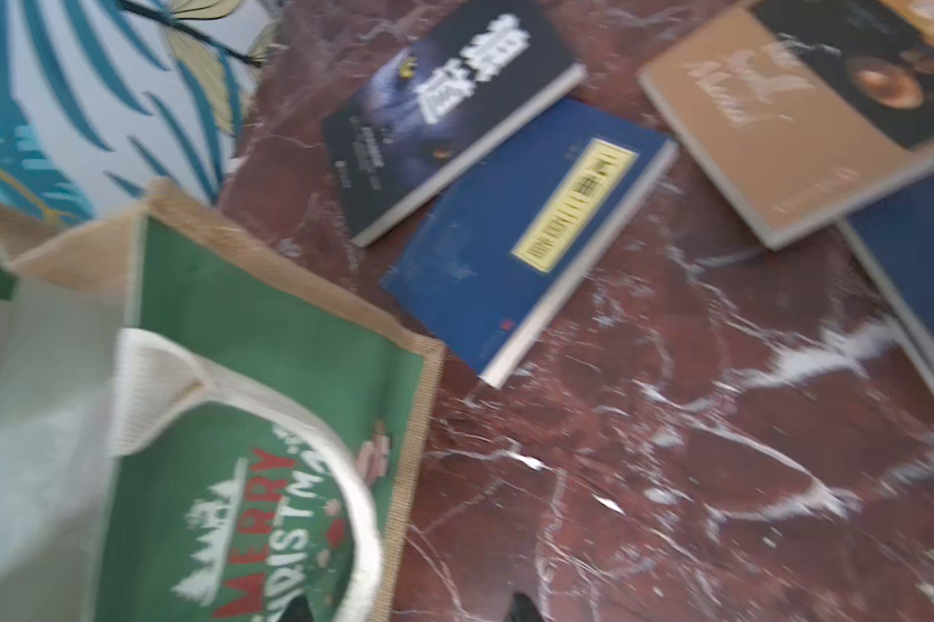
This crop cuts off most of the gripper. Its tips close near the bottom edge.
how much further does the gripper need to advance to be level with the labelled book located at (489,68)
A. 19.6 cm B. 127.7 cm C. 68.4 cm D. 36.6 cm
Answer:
D
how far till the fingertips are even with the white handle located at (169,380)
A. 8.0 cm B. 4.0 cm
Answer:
A
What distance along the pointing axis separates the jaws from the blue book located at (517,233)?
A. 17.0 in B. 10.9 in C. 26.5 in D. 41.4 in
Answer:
B
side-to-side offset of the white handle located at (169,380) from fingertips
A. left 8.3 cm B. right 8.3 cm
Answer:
A
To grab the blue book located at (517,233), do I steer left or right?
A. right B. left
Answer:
A
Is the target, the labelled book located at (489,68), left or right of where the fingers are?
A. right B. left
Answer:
A
